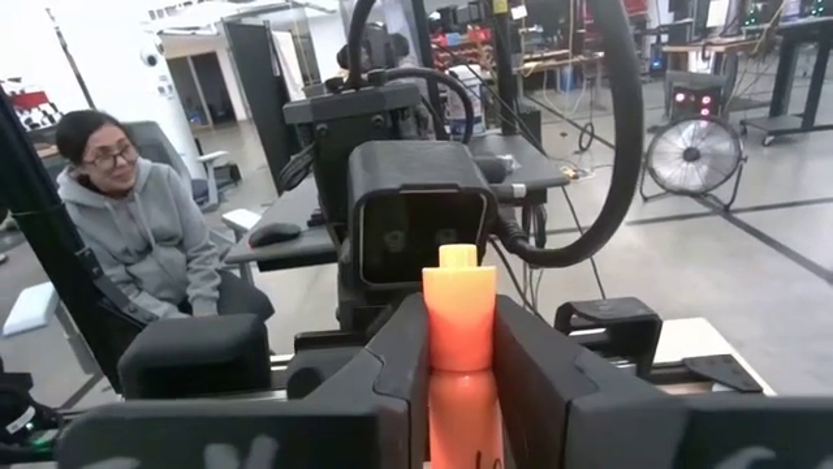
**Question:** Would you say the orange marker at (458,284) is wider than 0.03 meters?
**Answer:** No.

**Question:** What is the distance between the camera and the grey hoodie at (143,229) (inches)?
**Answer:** 45.4 inches.

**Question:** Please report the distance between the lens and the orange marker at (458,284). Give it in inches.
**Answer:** 3.7 inches.

